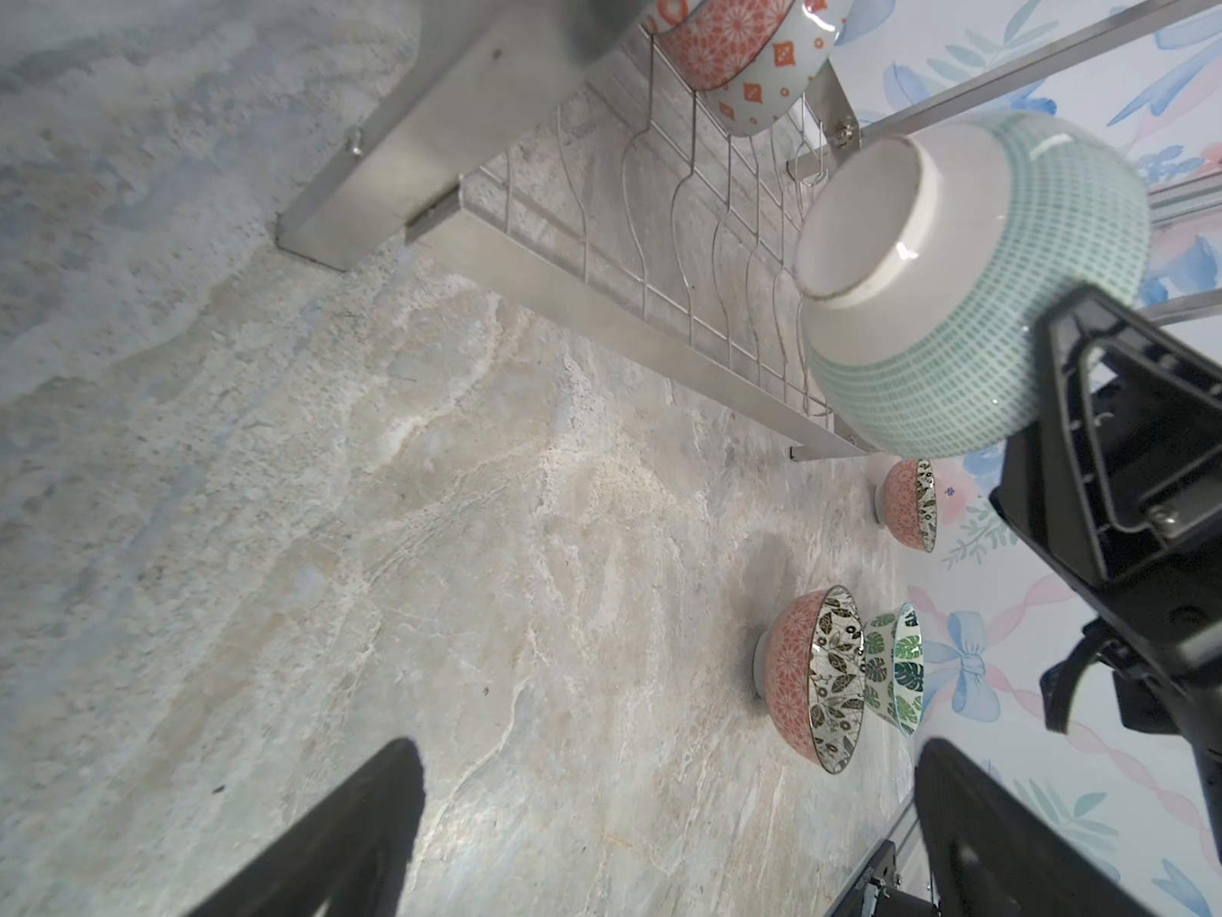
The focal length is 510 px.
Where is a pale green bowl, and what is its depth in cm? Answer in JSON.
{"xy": [977, 285], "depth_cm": 14.3}
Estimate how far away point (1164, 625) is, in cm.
14.1
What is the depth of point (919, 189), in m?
0.149
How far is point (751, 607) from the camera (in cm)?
38.3
